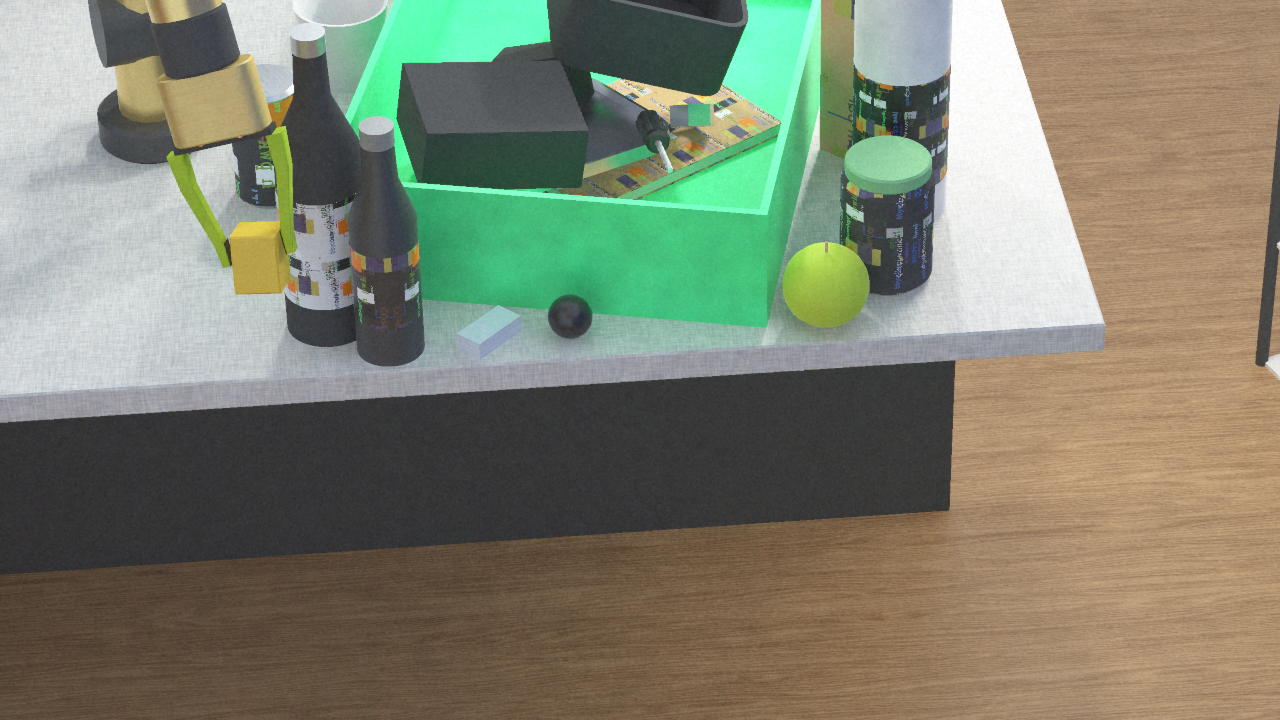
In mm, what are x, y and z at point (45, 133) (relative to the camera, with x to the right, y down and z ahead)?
(-570, -217, 3707)

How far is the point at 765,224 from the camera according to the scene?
11.033ft

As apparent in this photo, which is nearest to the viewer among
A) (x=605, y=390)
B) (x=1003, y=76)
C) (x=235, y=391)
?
(x=235, y=391)

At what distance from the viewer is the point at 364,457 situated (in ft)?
14.578

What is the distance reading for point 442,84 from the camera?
3.490 m

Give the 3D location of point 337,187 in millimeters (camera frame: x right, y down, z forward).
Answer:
(-260, -148, 3322)

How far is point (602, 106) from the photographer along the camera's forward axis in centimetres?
365.2

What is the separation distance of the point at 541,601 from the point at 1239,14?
1.606 metres

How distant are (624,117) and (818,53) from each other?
200 millimetres

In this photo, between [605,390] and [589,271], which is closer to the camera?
[589,271]

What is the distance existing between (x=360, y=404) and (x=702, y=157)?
89.4 cm

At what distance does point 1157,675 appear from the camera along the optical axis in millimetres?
4318

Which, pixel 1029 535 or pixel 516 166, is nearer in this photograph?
pixel 516 166

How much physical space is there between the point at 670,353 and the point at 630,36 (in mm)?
319

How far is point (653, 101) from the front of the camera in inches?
145.87

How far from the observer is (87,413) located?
133.15 inches

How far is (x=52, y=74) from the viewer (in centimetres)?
379.4
